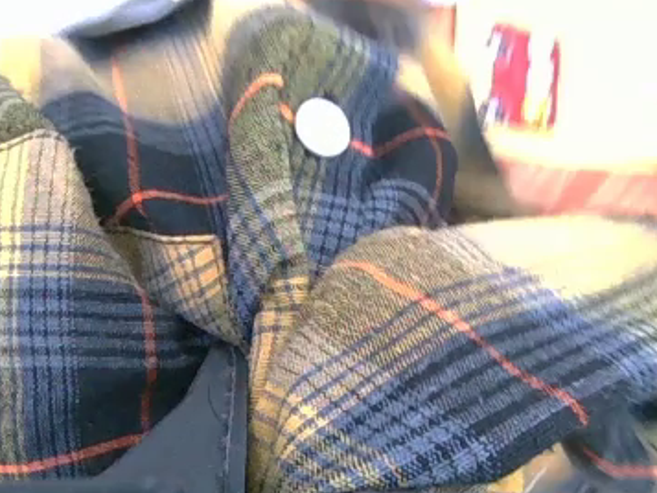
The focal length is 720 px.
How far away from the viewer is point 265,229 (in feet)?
0.42

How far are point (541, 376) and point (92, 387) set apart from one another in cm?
6.6

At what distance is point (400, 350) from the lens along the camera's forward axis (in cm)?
9.4

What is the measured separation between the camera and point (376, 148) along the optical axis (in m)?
0.15

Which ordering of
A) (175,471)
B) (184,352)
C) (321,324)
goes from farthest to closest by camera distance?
(184,352)
(321,324)
(175,471)

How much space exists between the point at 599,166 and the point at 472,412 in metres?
0.43

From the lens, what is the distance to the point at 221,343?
128 millimetres

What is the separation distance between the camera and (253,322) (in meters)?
0.12

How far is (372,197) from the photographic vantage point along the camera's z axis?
143 mm

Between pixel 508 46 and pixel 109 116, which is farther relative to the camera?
pixel 508 46

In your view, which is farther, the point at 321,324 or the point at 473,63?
the point at 473,63

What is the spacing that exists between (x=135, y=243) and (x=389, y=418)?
67mm

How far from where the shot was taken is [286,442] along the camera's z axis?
0.291 feet

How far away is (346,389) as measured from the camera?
0.300 ft

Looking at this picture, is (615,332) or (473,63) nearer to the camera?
(615,332)

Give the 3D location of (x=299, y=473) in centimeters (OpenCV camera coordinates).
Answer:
(-0.3, 2.6, 8.3)

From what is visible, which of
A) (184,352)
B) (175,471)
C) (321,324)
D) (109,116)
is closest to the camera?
(175,471)

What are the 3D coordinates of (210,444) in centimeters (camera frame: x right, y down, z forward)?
(-1.5, 2.6, 9.1)

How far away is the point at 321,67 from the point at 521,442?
3.66 inches

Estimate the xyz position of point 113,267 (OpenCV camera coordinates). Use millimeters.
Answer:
(-36, 4, 118)

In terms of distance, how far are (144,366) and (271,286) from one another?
2.5cm

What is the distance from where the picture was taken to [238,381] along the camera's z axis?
0.12 m

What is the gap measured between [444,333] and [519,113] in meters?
0.40
